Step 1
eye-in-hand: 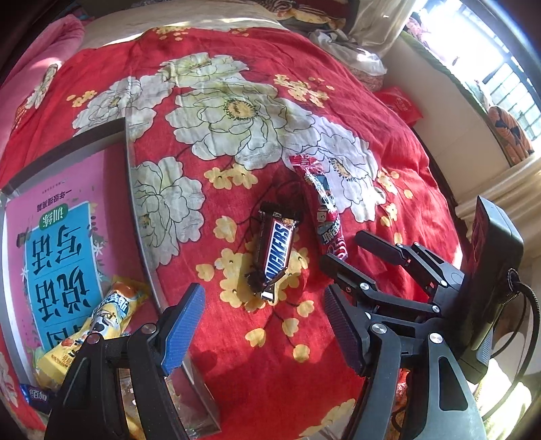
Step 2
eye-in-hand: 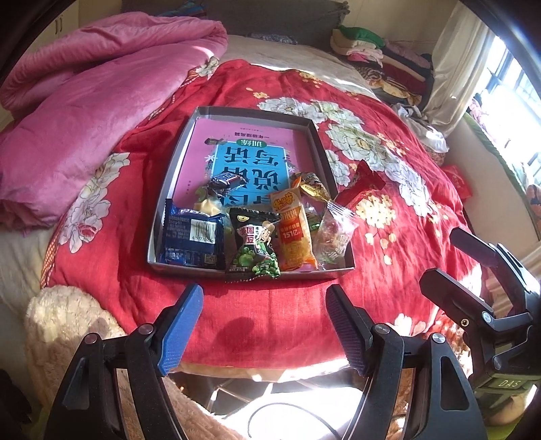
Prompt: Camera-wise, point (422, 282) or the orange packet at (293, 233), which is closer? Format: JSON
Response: {"result": "point (422, 282)"}

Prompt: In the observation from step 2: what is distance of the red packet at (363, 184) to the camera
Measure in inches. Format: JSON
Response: {"result_in": 8.0}

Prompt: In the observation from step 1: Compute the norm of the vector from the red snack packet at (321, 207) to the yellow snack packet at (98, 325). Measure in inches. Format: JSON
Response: {"result_in": 7.4}

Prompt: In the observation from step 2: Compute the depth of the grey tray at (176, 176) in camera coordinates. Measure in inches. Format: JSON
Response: {"result_in": 10.5}

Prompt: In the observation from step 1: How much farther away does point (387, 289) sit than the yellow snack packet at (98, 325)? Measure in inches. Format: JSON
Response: {"result_in": 4.5}

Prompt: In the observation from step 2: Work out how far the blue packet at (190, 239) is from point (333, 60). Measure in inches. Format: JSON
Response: {"result_in": 59.5}

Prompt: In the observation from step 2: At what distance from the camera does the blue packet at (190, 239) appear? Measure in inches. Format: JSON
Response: {"result_in": 7.7}

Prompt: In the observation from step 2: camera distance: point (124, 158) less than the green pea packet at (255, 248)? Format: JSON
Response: {"result": false}

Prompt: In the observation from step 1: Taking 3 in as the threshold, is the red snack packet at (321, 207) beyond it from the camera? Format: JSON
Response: {"result": true}

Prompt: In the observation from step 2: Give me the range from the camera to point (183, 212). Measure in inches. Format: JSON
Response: {"result_in": 7.9}

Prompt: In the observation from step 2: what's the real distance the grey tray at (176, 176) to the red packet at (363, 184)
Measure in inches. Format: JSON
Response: {"result_in": 9.5}

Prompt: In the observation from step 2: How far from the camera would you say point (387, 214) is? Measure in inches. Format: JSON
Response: {"result_in": 12.2}

